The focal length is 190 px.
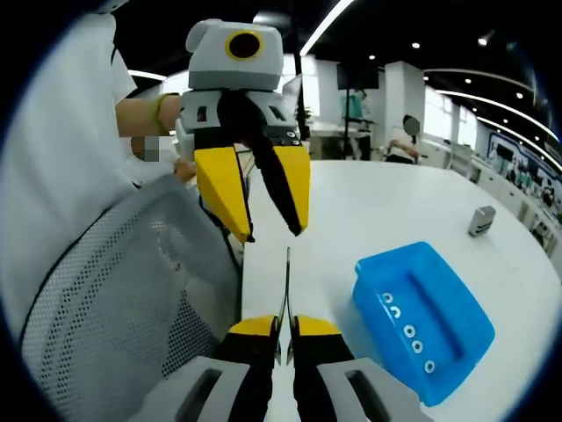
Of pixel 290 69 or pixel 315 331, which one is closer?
pixel 315 331

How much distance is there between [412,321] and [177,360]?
9.65 inches

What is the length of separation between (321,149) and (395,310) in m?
2.825

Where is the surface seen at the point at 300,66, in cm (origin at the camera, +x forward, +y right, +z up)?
(60.3, 7.8, 71.1)

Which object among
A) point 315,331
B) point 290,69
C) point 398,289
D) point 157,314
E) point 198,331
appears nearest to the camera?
point 315,331

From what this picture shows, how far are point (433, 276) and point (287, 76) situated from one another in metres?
4.389

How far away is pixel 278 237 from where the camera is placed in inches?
11.79

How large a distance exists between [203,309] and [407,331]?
222mm

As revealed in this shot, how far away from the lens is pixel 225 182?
88 millimetres

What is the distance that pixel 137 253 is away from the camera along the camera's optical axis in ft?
0.424

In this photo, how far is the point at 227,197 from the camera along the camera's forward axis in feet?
0.284

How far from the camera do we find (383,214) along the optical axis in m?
0.346

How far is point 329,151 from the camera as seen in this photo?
252.5 centimetres

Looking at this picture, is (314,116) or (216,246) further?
(314,116)

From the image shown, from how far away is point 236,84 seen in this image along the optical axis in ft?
0.367

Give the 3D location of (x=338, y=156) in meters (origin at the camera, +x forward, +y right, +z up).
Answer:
(2.372, 0.766, 0.943)

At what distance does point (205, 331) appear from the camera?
0.154 meters
